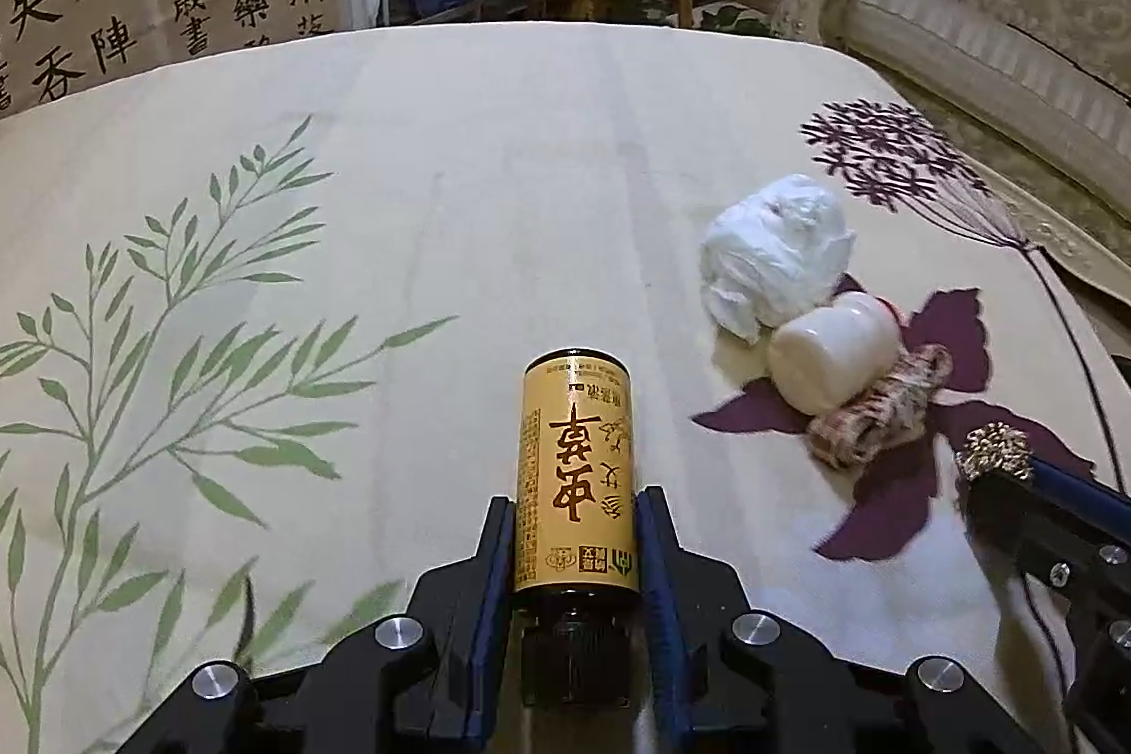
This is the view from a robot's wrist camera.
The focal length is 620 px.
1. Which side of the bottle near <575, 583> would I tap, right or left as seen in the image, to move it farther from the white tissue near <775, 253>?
right
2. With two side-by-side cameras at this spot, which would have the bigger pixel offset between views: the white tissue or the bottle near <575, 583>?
the bottle
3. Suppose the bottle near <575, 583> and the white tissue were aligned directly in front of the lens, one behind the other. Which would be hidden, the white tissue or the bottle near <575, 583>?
the white tissue
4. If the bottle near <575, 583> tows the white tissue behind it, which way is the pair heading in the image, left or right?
left
